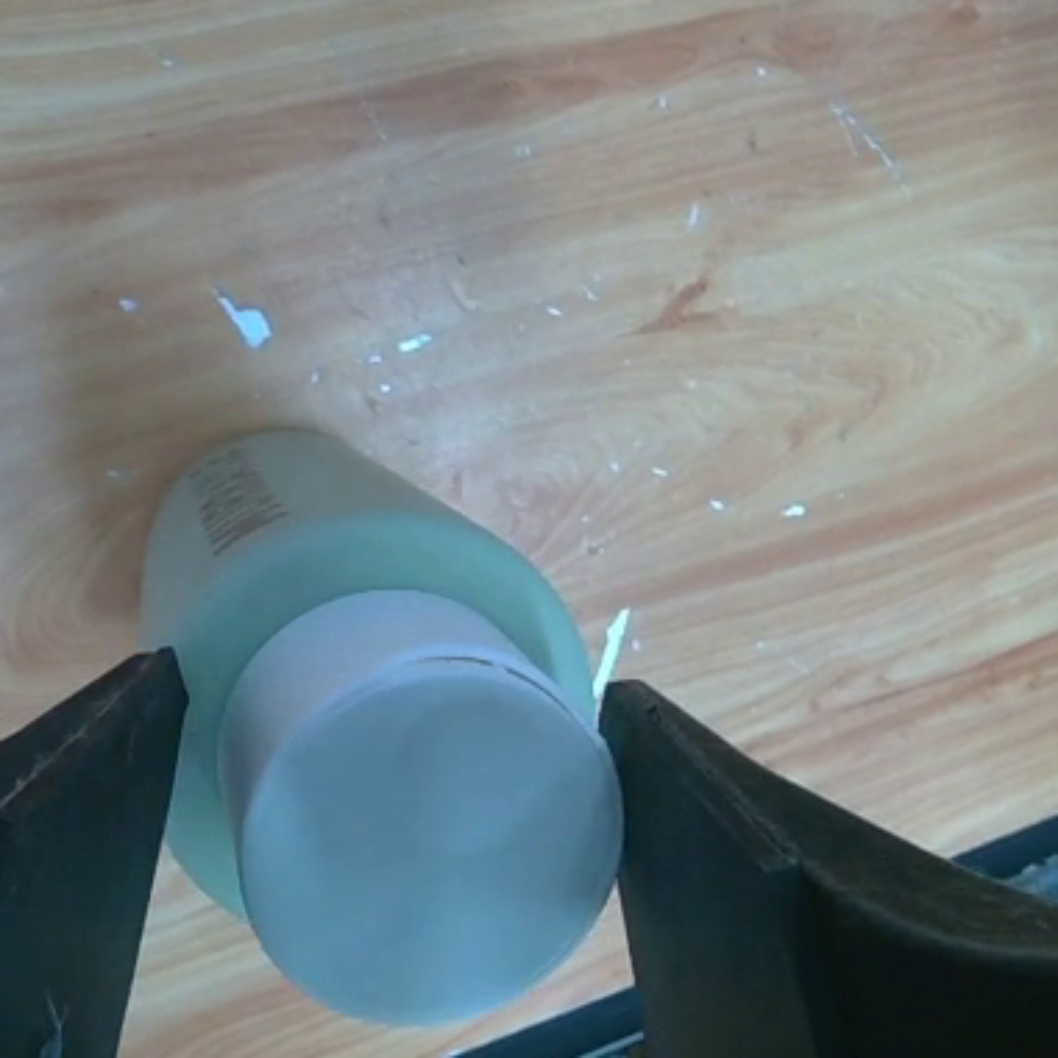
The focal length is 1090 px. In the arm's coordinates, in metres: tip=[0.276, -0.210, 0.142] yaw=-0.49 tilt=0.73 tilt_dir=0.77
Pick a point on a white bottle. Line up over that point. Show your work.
White bottle: at (402, 794)
Going straight down, the gripper lands at: (384, 690)
Gap right in the picture ≈ -0.006 m
Gap up in the picture ≈ -0.002 m
Picture right, in the arm's axes = (cos(yaw), sin(yaw)) = (cos(-0.49), sin(-0.49)) = (0.882, -0.471)
Picture up, in the arm's axes = (-sin(yaw), cos(yaw)) = (0.471, 0.882)
Move = gap right · picture right + gap up · picture up = -0.006 · (0.882, -0.471) + (-0.002) · (0.471, 0.882) = (-0.006, 0.001) m
Target = tip + move = (0.276, -0.210) + (-0.006, 0.001) = (0.270, -0.209) m
Length of the move = √((-0.006)² + 0.001²) = 0.006 m
Lined up already (within 0.02 m)? 0.006 < 0.02, so yes
